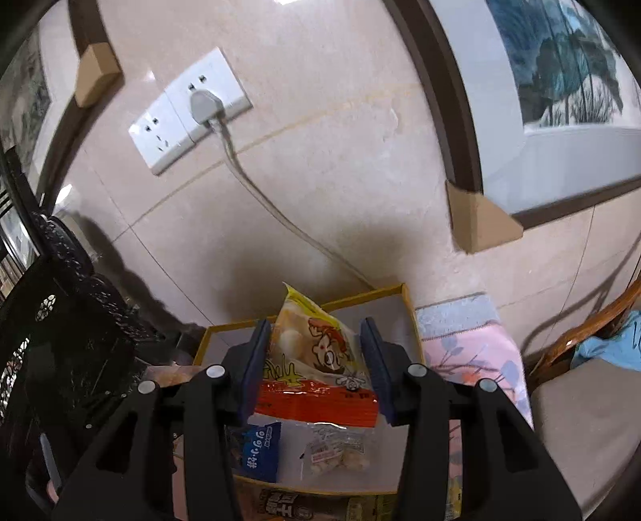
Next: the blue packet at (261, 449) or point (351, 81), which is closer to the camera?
point (351, 81)
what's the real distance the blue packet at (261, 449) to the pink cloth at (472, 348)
32.2 centimeters
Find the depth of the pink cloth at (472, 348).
28.5 centimeters
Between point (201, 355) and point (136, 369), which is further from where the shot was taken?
point (136, 369)
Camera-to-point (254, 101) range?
21.2 centimeters
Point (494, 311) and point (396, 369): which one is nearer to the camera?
point (396, 369)
